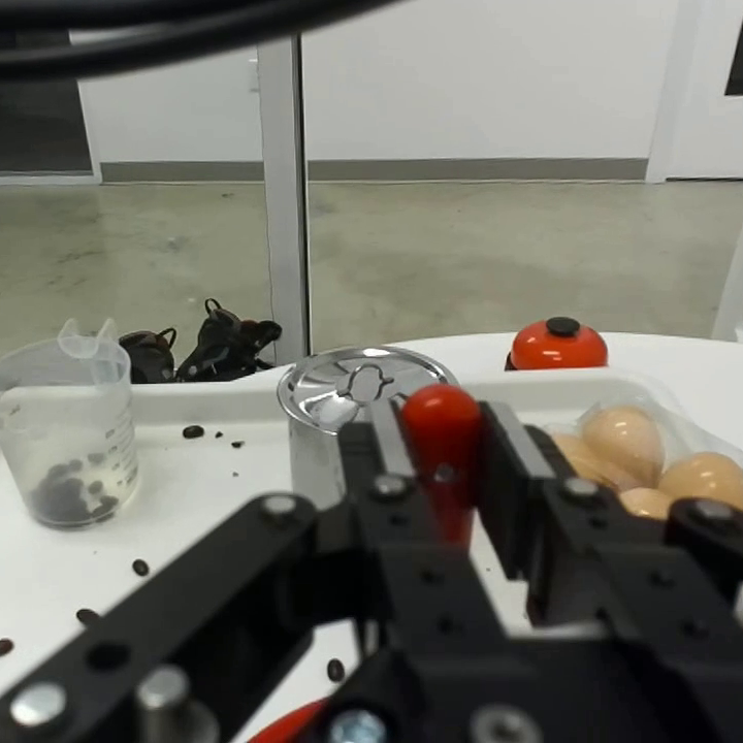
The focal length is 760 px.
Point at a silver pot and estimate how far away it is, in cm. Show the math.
Location: (349, 378)
Edges: (291, 458), (399, 348)
Apparent size = √((399 - 291)² + (458 - 348)²) = 154 px
Physical size ≈ 9.1 cm
Distance = focal length · physical size / apparent size = 760 · 9.1 / 154 = 44.9 cm
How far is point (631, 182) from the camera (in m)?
3.151
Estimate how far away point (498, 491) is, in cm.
15.1
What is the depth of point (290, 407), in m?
0.401
